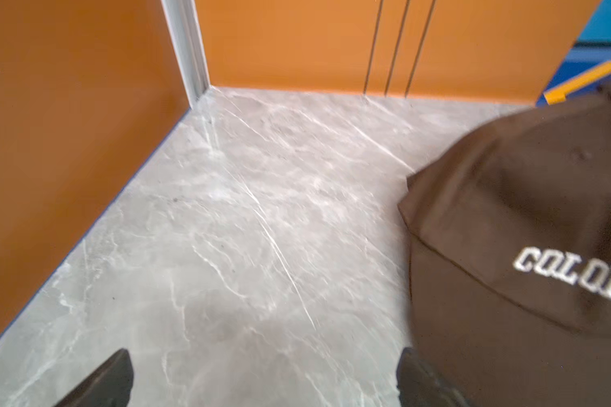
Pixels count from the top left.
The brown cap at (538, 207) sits 21 cm from the gripper's fingertips.
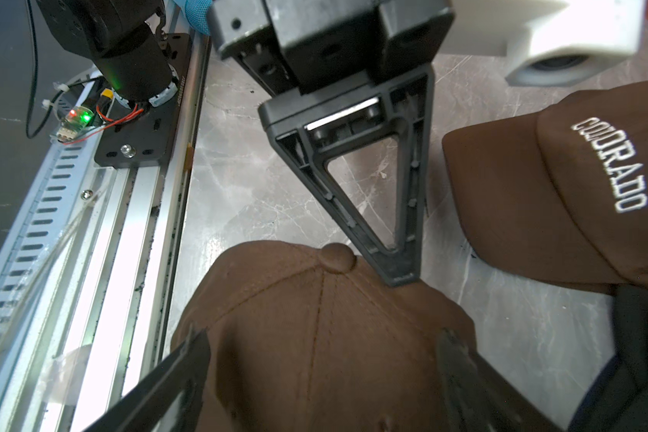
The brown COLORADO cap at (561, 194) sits 24 cm from the gripper's fingertips.
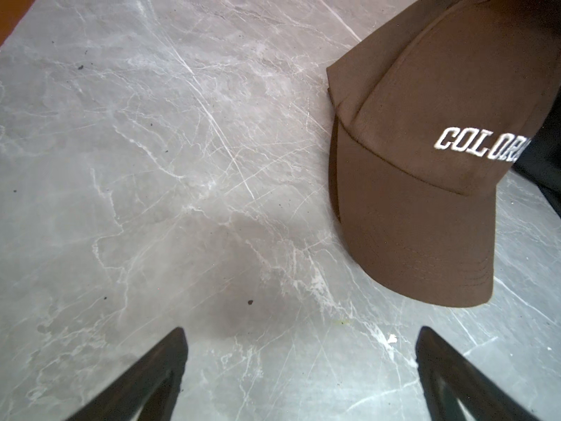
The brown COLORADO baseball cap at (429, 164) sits 15 cm from the gripper's fingertips.
